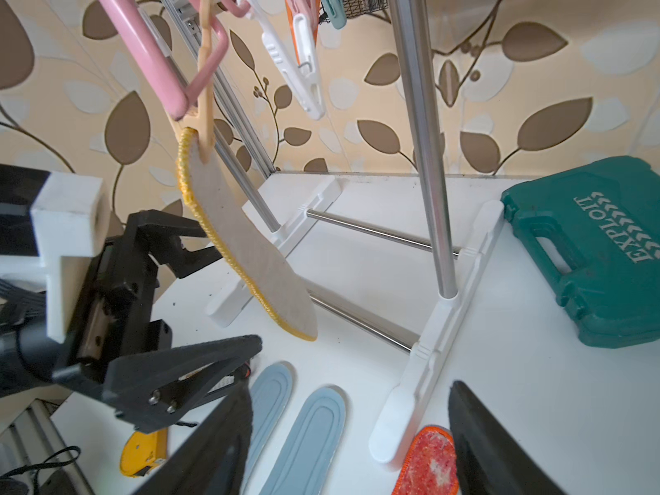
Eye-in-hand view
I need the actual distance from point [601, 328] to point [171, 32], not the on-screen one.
Approximately 95.3 centimetres
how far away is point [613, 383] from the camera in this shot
Approximately 27.7 centimetres
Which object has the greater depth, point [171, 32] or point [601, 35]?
Point [171, 32]
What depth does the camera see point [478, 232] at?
Approximately 40.9 centimetres
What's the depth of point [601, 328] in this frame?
Approximately 26.8 centimetres
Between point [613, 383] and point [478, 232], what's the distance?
Approximately 21.7 centimetres
